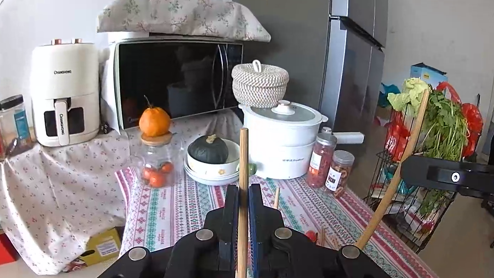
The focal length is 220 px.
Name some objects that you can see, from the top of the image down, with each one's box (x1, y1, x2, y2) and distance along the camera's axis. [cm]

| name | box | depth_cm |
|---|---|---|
| black microwave oven | [101, 36, 243, 131] | 64.8 |
| white woven basket | [232, 60, 289, 108] | 58.3 |
| orange pumpkin | [139, 107, 171, 137] | 49.9 |
| glass jar | [306, 127, 337, 188] | 54.7 |
| glass jar | [131, 133, 185, 188] | 56.5 |
| dark green pumpkin | [188, 134, 229, 164] | 55.7 |
| white bowl | [186, 139, 240, 180] | 53.7 |
| glass jar | [325, 150, 355, 197] | 51.0 |
| white bowl | [184, 159, 239, 186] | 55.6 |

